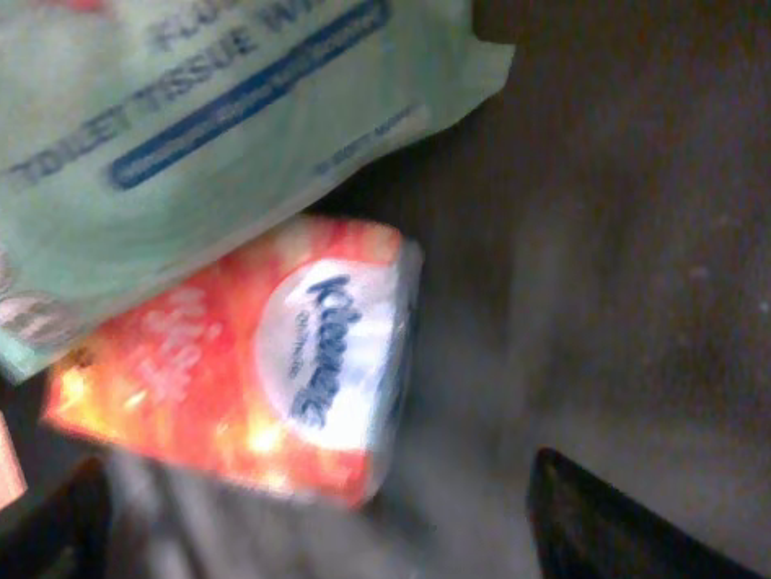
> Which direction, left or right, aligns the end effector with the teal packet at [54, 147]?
Left.
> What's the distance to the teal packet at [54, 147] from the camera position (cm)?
Approx. 7.8 cm.
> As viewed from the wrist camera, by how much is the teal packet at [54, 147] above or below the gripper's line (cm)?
5.7 cm up.
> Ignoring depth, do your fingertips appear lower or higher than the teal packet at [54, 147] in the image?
Lower.
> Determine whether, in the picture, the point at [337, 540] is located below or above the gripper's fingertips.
Below.
